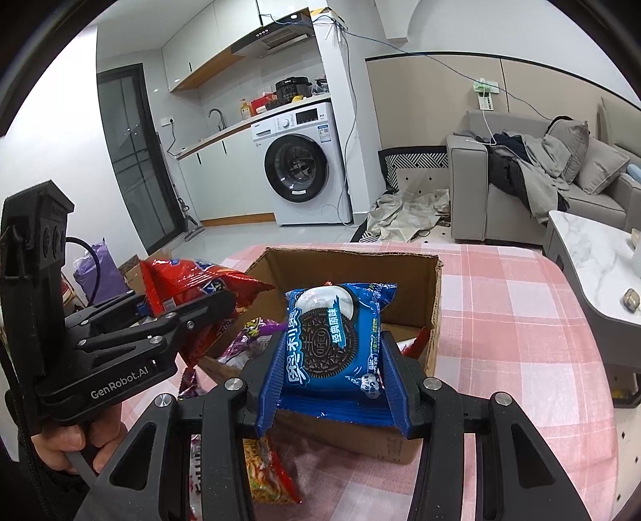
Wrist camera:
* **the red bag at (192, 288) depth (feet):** 0.5
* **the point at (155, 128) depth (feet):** 6.1
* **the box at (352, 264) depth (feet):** 0.9
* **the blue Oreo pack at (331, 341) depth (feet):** 0.3
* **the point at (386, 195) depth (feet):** 7.4
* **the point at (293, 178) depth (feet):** 6.7
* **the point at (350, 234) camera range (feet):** 6.5
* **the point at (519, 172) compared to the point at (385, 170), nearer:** point at (519, 172)
